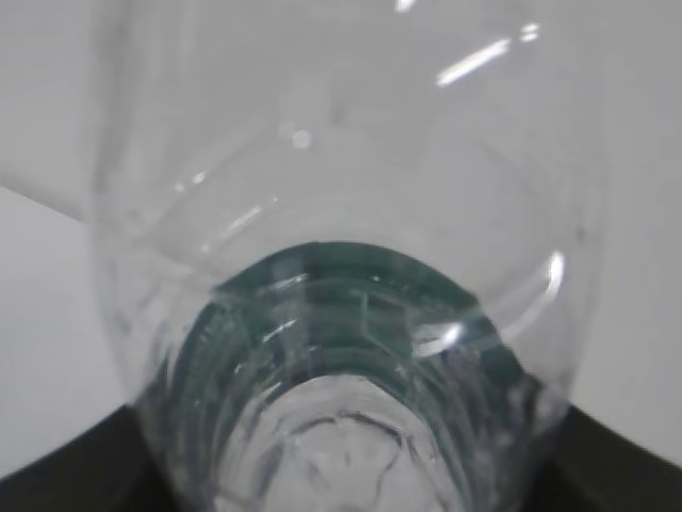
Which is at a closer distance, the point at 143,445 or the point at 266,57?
the point at 143,445

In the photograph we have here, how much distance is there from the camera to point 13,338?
0.395 metres

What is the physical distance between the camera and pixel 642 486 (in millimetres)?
62

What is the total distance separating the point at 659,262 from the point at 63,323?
49.4 centimetres

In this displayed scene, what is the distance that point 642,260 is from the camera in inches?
17.63

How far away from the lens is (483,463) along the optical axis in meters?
0.102

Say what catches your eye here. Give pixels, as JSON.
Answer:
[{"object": "clear ribbed bottle", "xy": [341, 320]}]

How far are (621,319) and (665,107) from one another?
189 millimetres

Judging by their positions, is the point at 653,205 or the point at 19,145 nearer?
the point at 653,205

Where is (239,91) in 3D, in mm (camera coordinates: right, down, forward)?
(-76, -106, 381)

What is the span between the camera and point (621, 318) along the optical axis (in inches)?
18.65

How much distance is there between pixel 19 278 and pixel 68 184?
0.135 metres

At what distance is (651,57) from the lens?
15.12 inches

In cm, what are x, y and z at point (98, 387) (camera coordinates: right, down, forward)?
(-17.8, 10.9, 38.3)

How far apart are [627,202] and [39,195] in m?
0.570

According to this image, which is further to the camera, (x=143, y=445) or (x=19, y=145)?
(x=19, y=145)

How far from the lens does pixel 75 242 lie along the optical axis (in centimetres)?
51.4

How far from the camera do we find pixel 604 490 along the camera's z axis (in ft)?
0.203
